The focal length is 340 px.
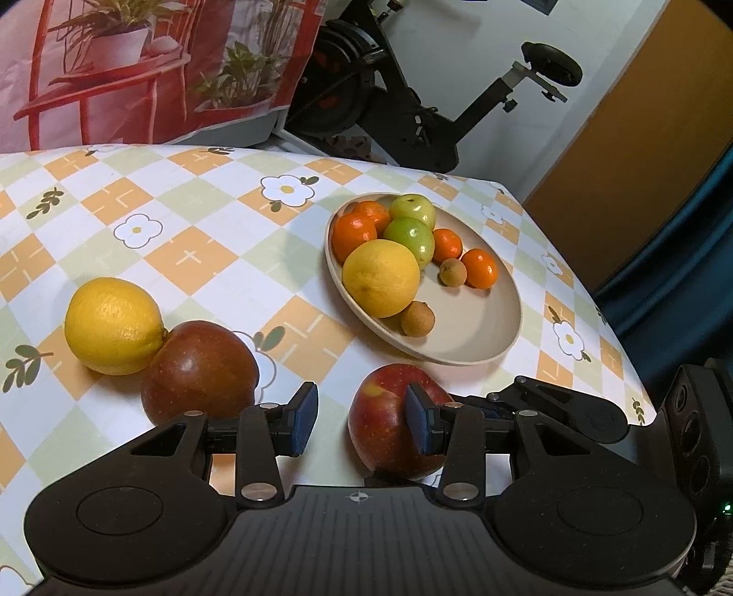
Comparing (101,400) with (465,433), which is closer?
(465,433)

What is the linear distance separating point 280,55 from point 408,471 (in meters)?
1.171

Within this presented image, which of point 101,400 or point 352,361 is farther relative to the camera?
point 352,361

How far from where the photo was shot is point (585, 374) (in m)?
0.334

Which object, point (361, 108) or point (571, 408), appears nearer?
point (571, 408)

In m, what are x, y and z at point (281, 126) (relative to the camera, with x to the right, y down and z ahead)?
(-0.311, -0.720, 1.191)

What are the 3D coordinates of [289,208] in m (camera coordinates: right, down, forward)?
(-0.068, -0.097, 0.317)

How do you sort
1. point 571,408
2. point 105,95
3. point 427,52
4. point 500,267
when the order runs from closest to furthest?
point 571,408 < point 500,267 < point 105,95 < point 427,52

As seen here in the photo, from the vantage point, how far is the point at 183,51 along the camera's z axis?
1.880 feet

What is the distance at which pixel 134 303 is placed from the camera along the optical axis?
0.512ft

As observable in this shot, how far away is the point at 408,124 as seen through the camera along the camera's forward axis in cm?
103.6

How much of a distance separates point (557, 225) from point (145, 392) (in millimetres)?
916

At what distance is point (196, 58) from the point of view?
62.4 cm

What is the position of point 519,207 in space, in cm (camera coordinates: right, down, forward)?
(28.2, -18.0, 54.3)

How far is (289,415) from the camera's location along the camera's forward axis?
0.106 meters

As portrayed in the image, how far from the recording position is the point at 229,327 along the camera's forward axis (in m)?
0.223

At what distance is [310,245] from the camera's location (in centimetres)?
29.7

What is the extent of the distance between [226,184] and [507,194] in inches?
18.99

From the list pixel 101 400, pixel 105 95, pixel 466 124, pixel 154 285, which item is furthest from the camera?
pixel 466 124

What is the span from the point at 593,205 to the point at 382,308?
761 mm

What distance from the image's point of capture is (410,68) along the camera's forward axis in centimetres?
116.4

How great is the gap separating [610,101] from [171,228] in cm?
87.7

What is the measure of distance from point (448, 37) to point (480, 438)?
148.5cm
